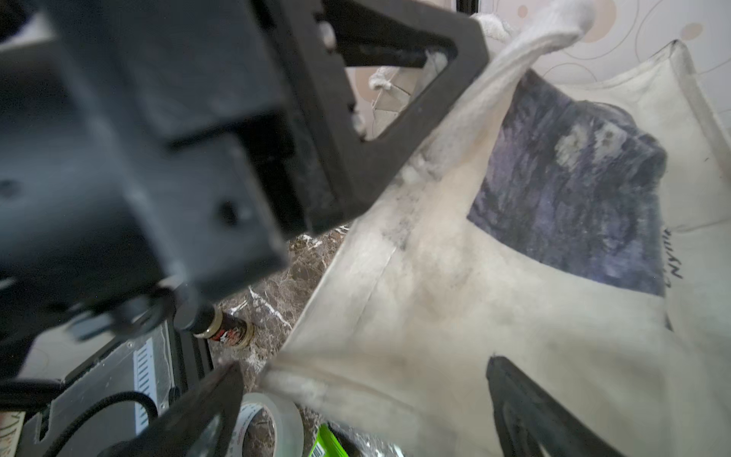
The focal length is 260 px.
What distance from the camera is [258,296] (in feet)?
1.42

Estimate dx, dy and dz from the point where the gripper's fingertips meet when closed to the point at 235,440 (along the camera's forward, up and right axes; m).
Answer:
(0.221, -0.197, -0.159)

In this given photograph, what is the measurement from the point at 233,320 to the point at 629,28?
68.0cm

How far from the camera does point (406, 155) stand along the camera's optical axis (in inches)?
3.03

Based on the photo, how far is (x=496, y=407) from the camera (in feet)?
0.29

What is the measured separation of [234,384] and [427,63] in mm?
128

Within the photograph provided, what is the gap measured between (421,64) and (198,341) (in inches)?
19.67

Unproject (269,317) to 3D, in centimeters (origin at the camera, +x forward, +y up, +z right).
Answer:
(40.6, -13.5, -15.2)

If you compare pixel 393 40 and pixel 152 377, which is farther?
pixel 152 377

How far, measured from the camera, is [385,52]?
0.290 ft

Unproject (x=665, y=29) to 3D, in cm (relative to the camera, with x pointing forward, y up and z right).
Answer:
(33.0, 23.9, 38.8)

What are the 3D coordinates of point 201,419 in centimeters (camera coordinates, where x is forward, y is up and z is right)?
(7.2, -5.1, -4.6)

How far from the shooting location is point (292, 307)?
0.40 meters

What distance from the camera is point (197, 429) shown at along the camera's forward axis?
0.07 meters

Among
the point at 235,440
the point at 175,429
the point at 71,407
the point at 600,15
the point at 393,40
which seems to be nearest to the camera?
the point at 175,429

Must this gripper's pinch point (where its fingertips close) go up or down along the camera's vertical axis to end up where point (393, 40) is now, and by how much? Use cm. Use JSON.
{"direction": "up", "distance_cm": 10.8}

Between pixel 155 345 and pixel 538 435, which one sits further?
pixel 155 345

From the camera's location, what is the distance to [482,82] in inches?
3.69

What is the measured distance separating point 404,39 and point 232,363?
119mm

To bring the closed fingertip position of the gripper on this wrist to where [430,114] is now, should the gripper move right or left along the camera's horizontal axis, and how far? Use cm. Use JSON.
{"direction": "right", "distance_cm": 2.2}

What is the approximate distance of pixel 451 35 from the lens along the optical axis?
0.09 m

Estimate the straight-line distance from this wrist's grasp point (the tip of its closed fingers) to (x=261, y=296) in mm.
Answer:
384

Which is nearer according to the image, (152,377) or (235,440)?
(235,440)

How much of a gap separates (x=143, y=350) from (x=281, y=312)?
266 millimetres

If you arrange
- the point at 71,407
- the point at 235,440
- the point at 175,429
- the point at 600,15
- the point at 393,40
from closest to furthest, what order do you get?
the point at 175,429 < the point at 393,40 < the point at 235,440 < the point at 600,15 < the point at 71,407

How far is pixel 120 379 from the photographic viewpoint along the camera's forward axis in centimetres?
42.5

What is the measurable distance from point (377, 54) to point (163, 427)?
4.64 inches
